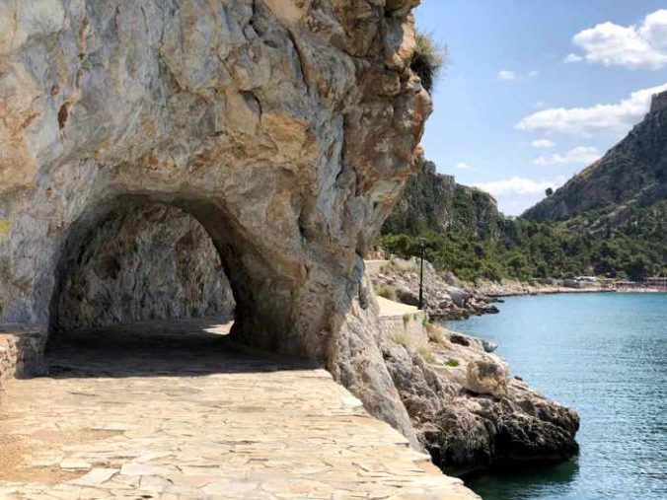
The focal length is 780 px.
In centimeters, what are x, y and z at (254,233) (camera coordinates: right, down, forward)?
(-142, -30, 1398)

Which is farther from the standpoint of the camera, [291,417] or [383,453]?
[291,417]

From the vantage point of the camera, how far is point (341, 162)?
587 inches

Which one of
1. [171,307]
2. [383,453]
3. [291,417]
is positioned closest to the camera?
[383,453]

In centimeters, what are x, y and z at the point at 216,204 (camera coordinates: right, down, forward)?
(-216, -84, 1439)

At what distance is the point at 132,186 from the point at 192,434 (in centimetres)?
608

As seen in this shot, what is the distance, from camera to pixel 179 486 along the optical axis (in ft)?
19.1

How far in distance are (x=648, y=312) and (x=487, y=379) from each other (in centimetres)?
6400

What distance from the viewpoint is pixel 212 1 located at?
11.9 m

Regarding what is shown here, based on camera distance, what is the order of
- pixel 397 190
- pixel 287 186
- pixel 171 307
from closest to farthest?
1. pixel 287 186
2. pixel 397 190
3. pixel 171 307

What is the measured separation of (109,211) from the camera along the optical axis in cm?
1588

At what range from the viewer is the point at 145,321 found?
2166 cm

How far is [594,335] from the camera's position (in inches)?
2099

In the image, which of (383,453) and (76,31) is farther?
(76,31)

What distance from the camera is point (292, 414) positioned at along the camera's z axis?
885 centimetres

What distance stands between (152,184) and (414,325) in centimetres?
1555

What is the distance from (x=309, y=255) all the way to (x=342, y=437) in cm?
692

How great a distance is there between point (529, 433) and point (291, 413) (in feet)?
46.8

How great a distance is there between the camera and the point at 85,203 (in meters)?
11.7

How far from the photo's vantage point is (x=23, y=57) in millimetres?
9062

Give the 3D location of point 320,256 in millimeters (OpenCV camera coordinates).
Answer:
(-250, 130, 14648)

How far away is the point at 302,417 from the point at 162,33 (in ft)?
19.8
